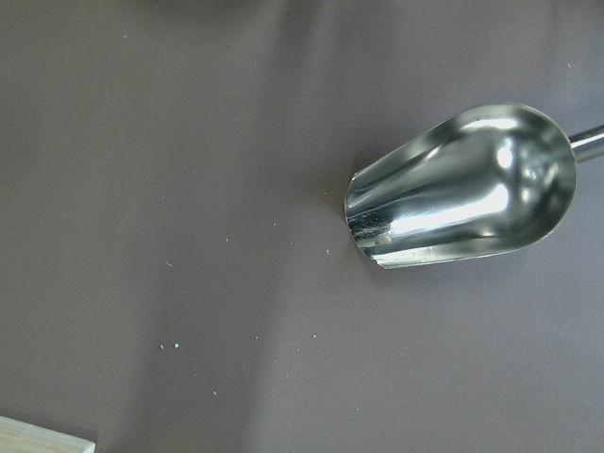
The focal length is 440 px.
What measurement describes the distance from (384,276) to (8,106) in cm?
31.0

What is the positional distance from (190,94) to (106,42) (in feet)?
0.25

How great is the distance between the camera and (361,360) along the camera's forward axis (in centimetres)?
31.8

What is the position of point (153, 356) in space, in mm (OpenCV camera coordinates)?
(-110, 97, 322)

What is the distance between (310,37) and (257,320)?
21.4cm

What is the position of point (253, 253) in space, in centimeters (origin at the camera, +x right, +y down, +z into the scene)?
(-3.7, 2.1, 32.2)

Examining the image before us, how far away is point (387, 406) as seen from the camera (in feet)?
1.04

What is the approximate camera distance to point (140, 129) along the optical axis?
0.33 meters

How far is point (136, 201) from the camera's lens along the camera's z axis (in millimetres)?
325

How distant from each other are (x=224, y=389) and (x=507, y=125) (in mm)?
271

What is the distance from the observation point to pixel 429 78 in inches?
12.71

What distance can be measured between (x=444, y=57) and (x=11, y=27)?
0.33 m

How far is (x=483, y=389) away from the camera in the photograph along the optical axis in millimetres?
315

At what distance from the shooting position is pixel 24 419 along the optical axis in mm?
322

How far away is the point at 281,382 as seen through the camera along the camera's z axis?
1.046 feet

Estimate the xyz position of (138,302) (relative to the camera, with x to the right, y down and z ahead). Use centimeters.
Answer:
(-12.2, 5.7, 32.3)

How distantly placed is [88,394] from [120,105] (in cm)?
21.6

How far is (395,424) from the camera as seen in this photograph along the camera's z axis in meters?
0.32
